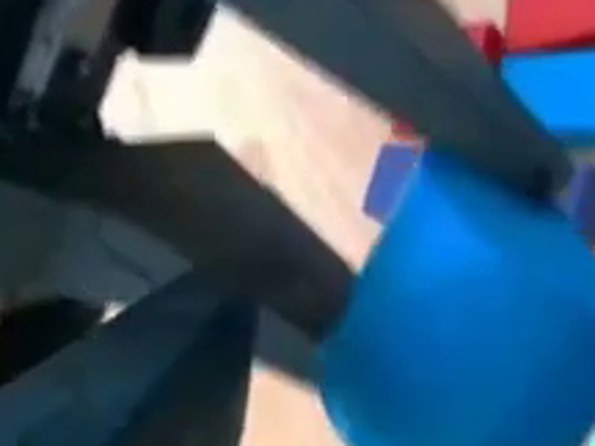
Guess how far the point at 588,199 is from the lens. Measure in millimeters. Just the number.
240
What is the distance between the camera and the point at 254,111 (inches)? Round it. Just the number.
14
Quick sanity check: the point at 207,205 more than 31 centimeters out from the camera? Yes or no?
No
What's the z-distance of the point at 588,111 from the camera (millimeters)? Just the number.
243
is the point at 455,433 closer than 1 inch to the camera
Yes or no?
No
